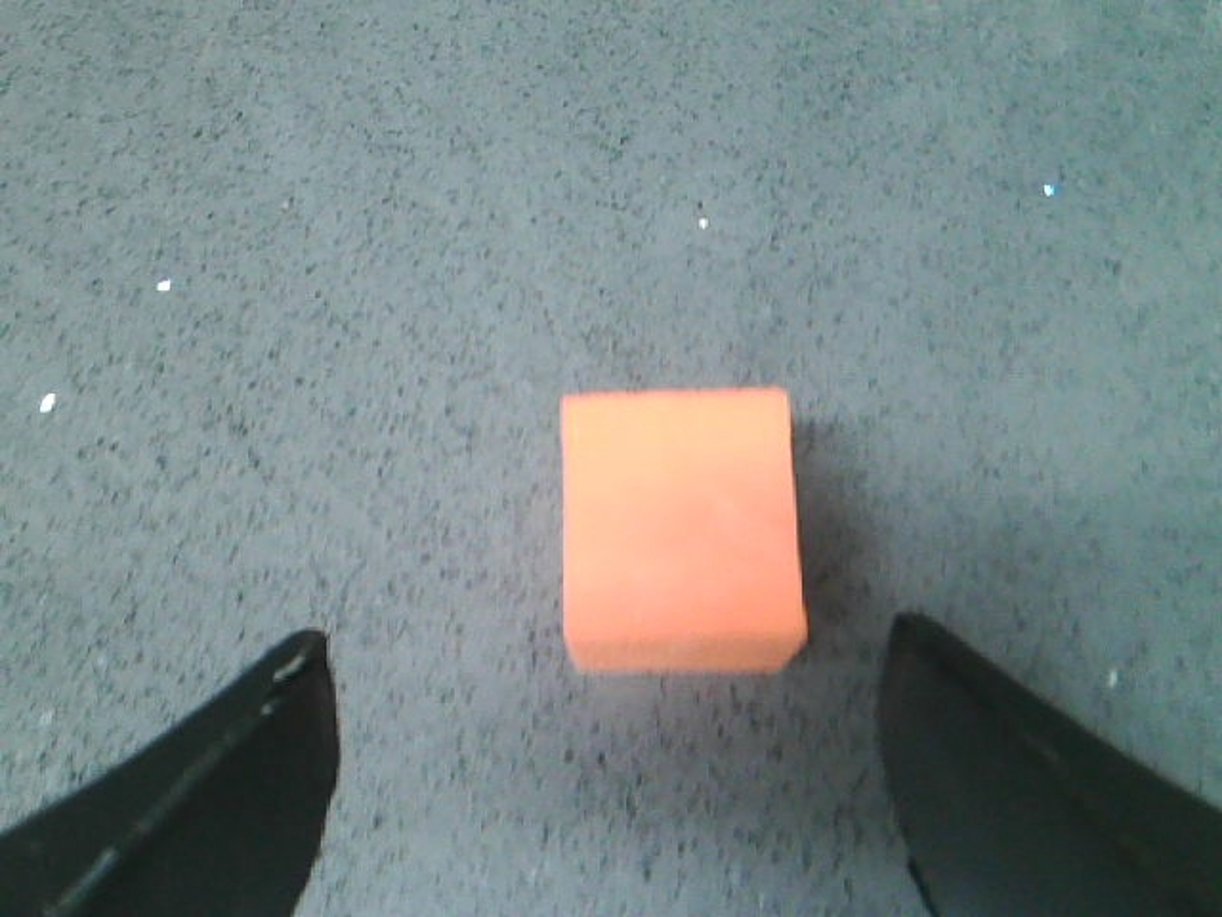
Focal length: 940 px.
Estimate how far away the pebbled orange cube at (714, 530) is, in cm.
23.0
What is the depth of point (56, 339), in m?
0.33
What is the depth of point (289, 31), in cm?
37.6
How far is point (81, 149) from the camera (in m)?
0.36
